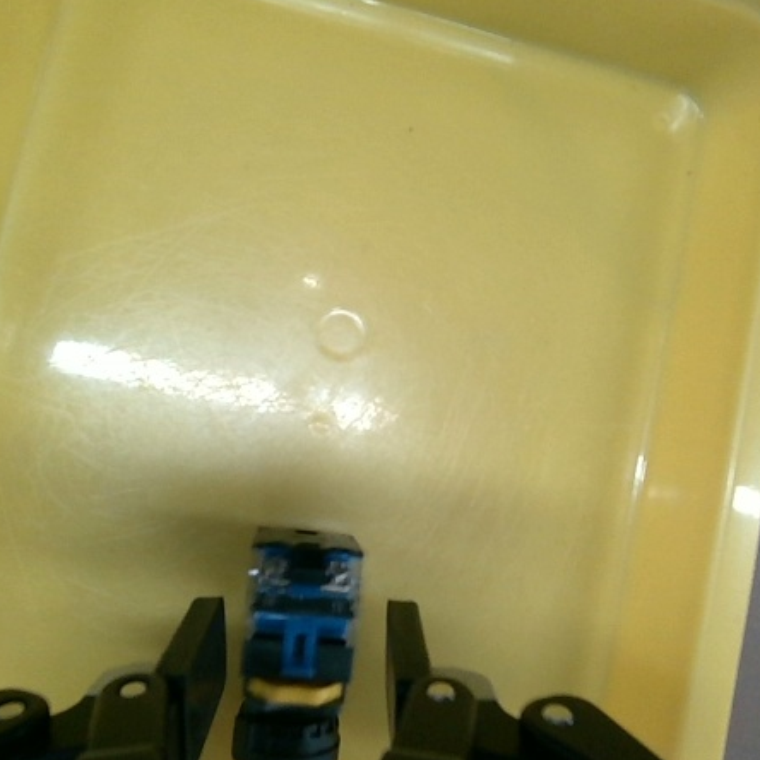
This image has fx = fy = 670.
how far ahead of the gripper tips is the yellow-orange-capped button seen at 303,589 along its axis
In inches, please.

Approximately 0.3 in.

